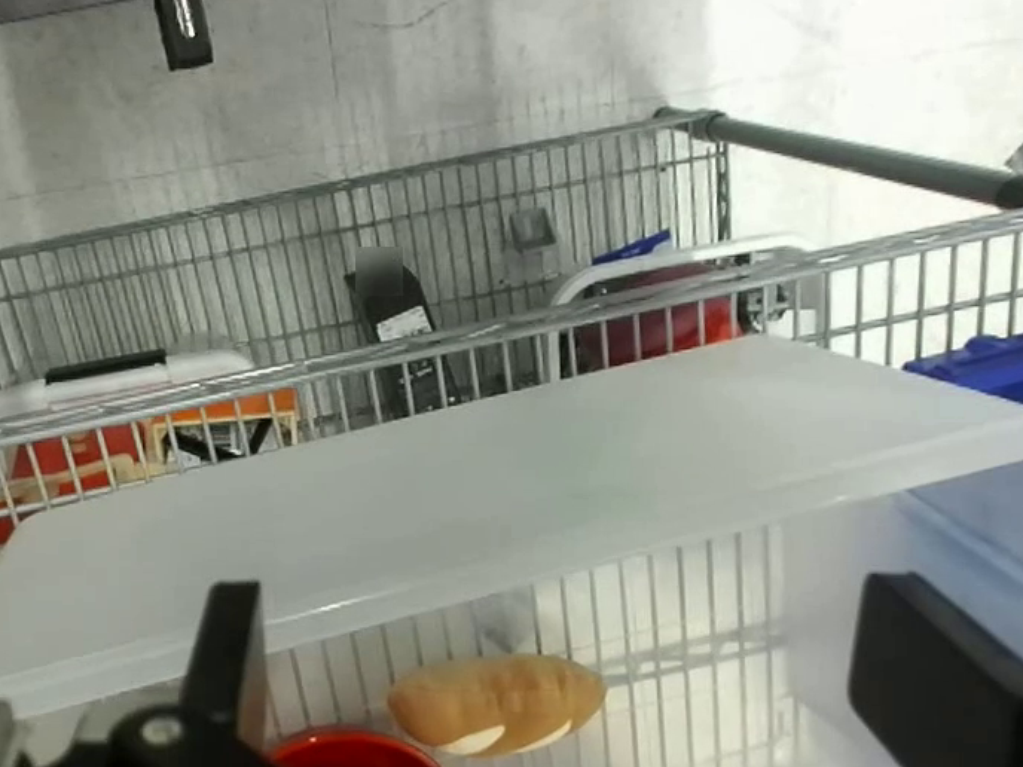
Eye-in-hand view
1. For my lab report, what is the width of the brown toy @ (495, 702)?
6.5 cm.
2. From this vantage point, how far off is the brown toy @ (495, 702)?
70.1 cm.
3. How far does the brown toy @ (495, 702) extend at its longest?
13.9 cm.
